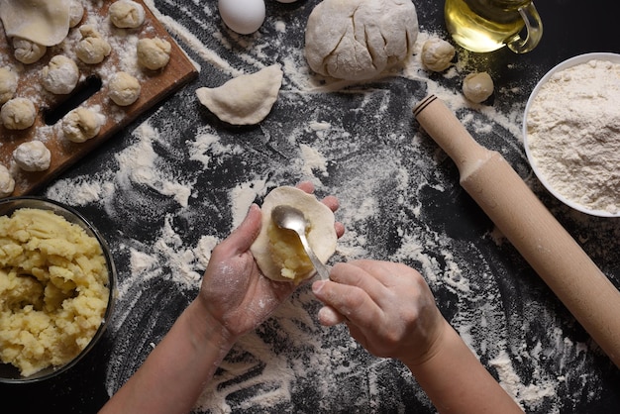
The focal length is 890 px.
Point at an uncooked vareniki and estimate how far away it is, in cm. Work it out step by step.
Pixel: (244, 96)
Opposite edges: (208, 108), (281, 83)
Apparent size = √((281 − 208)² + (108 − 83)²) = 77 px
Physical size ≈ 7.7 cm
Depth = focal length × physical size ÷ apparent size = 890 × 7.7 ÷ 77 = 89.0 cm
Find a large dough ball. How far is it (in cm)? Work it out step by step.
Pixel: (60, 75)
Opposite edges: (55, 93), (64, 55)
Apparent size = √((64 − 55)² + (93 − 55)²) = 39 px
Physical size ≈ 3.8 cm
Depth = focal length × physical size ÷ apparent size = 890 × 3.8 ÷ 39 = 86.7 cm
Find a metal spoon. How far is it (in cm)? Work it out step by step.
Pixel: (299, 228)
Opposite edges: (279, 205), (328, 278)
Apparent size = √((328 − 279)² + (278 − 205)²) = 88 px
Physical size ≈ 7.9 cm
Depth = focal length × physical size ÷ apparent size = 890 × 7.9 ÷ 88 = 79.9 cm
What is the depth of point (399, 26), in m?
0.866
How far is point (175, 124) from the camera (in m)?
0.890
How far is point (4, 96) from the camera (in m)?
0.862
